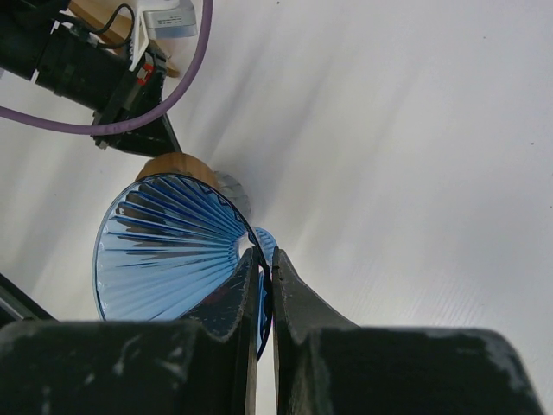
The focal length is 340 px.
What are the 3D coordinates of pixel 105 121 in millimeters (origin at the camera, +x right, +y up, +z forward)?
(-157, 82, 310)

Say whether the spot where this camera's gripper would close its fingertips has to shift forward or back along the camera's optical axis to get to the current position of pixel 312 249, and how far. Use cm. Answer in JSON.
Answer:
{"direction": "forward", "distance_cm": 24.6}

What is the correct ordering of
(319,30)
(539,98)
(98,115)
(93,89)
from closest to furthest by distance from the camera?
(93,89) < (98,115) < (539,98) < (319,30)

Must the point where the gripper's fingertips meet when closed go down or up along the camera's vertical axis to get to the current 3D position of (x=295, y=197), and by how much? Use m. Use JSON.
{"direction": "up", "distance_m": 0.036}

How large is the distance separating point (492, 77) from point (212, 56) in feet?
1.14

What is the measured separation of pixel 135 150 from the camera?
0.36 metres

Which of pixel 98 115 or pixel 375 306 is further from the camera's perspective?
pixel 375 306

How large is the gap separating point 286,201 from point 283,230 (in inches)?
1.37

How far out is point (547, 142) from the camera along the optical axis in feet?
1.12

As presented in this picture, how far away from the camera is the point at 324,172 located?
403mm

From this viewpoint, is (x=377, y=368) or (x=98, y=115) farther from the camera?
(x=98, y=115)

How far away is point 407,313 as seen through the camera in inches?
14.09

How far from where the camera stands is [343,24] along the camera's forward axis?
1.384 feet

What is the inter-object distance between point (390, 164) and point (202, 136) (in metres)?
0.24

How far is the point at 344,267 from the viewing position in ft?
1.25

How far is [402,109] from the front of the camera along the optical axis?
0.39 metres

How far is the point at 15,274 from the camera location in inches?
20.44

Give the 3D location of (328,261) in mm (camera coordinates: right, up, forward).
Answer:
(60, -58, 388)

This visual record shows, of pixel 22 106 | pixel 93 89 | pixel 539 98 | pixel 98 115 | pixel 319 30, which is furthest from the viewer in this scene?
pixel 22 106

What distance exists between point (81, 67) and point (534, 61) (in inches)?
17.64

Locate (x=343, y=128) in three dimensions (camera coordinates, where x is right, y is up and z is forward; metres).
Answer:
(0.080, 0.098, 0.404)

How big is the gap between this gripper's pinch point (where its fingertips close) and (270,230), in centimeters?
26.4

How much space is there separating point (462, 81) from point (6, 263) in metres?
0.69

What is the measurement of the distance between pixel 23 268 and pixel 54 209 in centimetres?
10.4

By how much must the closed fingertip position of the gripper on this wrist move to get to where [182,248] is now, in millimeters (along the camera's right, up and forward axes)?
(-46, 0, 30)

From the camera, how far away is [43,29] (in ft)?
0.89

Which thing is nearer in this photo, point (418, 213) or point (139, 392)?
point (139, 392)
